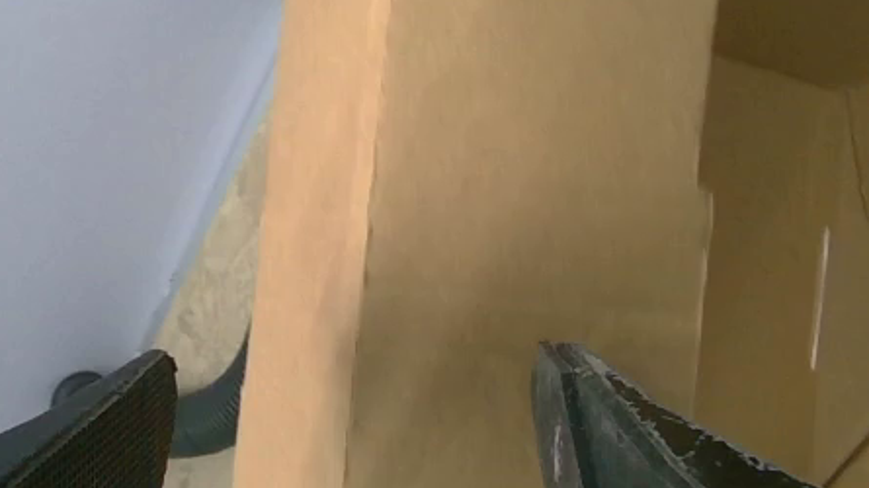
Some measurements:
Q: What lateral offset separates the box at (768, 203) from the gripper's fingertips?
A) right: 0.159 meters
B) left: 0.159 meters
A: A
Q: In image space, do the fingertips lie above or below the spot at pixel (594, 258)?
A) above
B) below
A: B
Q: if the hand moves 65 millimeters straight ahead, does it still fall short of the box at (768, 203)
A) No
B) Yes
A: B
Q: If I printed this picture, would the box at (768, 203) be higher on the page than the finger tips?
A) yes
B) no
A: A
